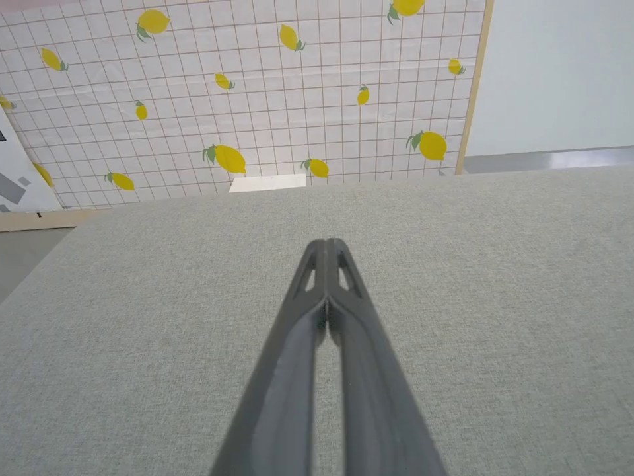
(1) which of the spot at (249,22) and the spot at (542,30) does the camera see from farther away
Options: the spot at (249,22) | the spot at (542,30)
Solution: the spot at (542,30)
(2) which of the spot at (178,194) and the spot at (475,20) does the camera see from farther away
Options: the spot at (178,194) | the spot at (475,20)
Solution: the spot at (178,194)
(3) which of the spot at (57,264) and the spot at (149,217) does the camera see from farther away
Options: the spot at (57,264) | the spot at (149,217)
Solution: the spot at (149,217)
